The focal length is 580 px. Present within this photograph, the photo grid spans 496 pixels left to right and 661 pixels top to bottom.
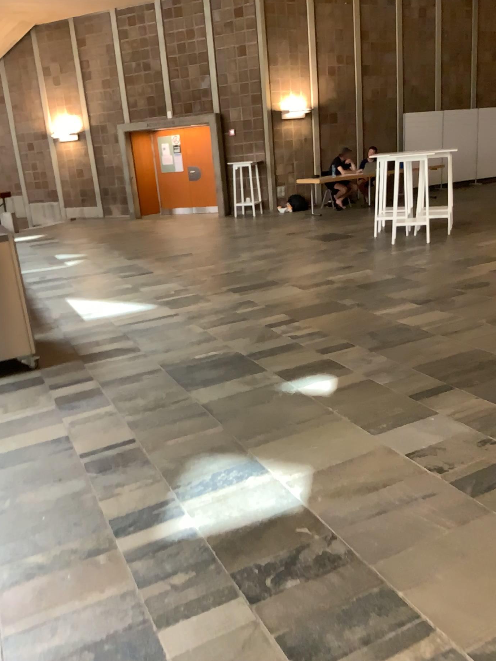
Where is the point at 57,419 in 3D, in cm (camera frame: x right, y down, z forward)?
(-113, 53, 344)

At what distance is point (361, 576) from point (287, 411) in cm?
136

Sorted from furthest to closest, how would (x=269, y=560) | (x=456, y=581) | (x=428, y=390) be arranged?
1. (x=428, y=390)
2. (x=269, y=560)
3. (x=456, y=581)

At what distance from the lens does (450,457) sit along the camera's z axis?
2.67 metres

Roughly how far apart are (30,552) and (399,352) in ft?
8.77

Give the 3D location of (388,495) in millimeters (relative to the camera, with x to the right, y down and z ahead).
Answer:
(591, 696, 2448)

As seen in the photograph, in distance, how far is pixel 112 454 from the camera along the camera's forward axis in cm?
298

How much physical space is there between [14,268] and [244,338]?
178 centimetres

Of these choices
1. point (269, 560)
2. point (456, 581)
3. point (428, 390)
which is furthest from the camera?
point (428, 390)

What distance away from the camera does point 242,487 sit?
8.53 feet

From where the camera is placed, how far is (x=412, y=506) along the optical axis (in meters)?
2.36

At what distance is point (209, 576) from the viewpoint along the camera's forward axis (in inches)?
81.8

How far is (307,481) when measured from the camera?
260 centimetres

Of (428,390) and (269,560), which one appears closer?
(269,560)

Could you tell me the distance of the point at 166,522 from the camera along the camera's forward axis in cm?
240

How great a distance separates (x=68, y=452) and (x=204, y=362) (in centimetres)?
133

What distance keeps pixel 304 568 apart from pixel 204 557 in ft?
1.24

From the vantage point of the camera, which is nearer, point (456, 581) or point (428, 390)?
point (456, 581)

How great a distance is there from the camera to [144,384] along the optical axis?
12.6 ft

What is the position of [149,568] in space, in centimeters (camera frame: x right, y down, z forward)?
(-36, 88, 214)

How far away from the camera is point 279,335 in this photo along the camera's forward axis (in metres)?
4.56

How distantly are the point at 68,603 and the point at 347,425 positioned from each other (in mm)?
1636
